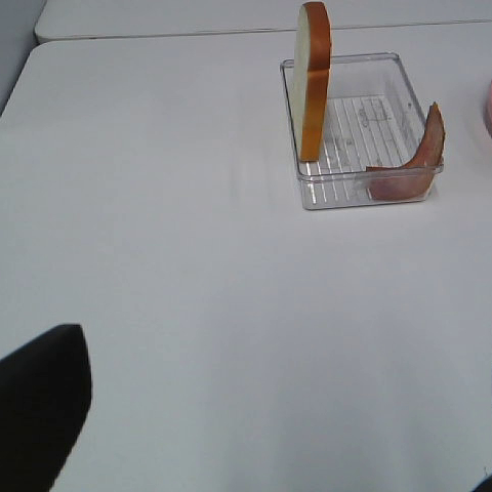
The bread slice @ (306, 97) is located 37.8 cm from the end effector's fingertips.
